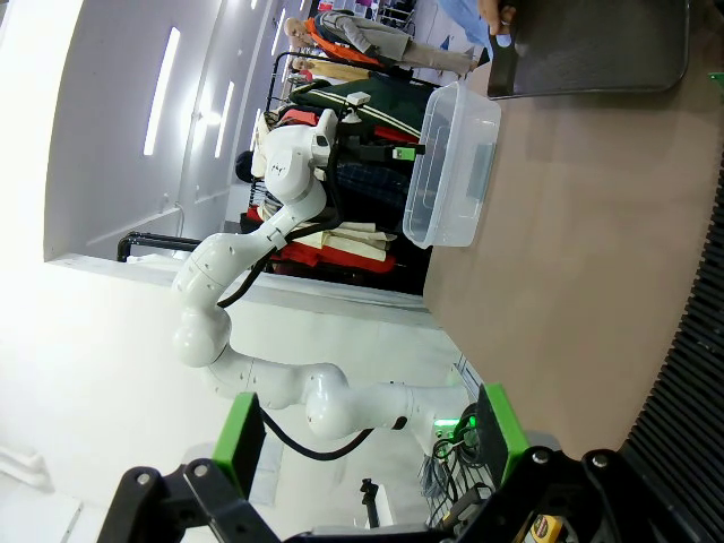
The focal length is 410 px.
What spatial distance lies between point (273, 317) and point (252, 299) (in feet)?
0.441

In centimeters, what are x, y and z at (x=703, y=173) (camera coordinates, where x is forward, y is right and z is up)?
(26.5, 30.6, 9.6)

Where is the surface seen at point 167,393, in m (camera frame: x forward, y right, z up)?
(2.012, -1.072, -0.619)

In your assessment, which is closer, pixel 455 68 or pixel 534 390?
pixel 534 390

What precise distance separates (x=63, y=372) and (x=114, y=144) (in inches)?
60.10

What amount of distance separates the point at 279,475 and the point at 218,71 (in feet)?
14.353

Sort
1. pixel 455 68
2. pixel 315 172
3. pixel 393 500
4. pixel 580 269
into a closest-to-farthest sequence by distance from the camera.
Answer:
pixel 580 269
pixel 315 172
pixel 393 500
pixel 455 68

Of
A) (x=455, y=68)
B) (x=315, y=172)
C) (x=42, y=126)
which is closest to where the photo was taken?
(x=315, y=172)

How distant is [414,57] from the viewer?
2920 mm

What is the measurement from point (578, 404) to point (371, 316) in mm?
1656

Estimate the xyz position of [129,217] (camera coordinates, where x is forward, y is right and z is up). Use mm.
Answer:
(2850, -1852, 498)

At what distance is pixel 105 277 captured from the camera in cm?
179.8

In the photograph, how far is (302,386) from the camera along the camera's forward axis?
0.906 meters

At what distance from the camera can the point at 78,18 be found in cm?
139.9

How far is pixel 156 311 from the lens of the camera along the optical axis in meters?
1.875

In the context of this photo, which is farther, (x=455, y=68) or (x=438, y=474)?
(x=455, y=68)

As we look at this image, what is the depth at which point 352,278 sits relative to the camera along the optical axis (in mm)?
2397

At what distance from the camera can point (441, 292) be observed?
3.019 ft

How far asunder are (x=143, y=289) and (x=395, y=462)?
5.676 feet

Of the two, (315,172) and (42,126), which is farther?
(42,126)

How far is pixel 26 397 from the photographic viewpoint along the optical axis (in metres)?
1.941

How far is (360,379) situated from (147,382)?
46.30 inches

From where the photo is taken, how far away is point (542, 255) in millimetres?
537
